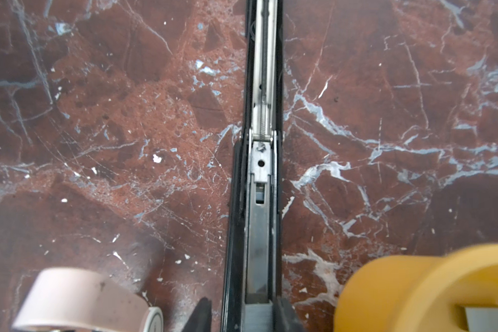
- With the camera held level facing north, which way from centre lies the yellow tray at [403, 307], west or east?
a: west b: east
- b: east
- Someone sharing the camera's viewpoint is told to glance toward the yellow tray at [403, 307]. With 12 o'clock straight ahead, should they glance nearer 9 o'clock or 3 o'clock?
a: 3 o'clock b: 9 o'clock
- a: 3 o'clock
